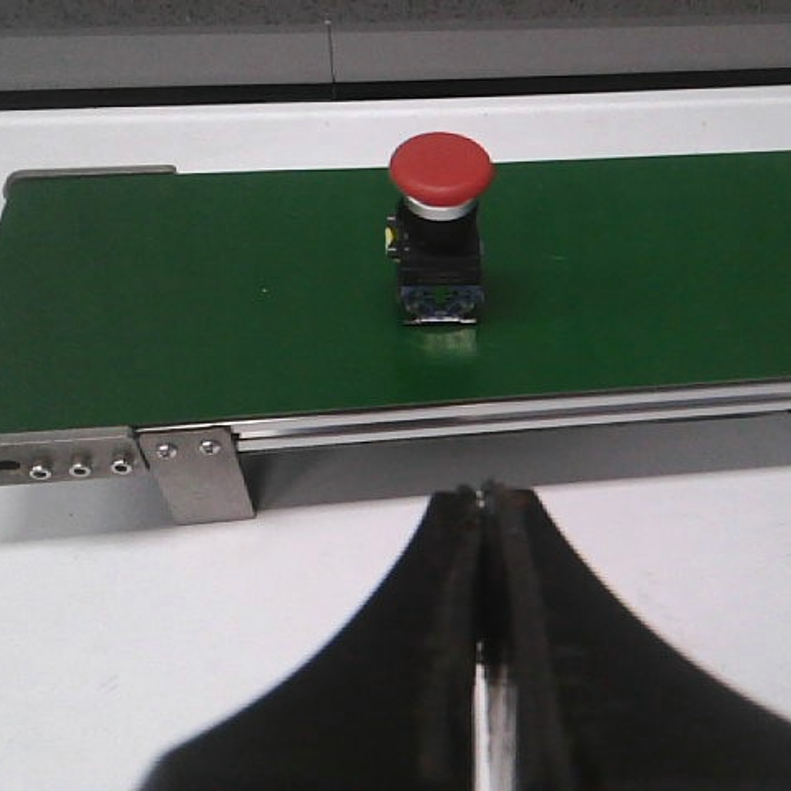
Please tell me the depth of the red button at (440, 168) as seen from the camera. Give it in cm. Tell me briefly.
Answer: About 30.1 cm.
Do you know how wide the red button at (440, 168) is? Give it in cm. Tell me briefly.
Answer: 3.9 cm, roughly.
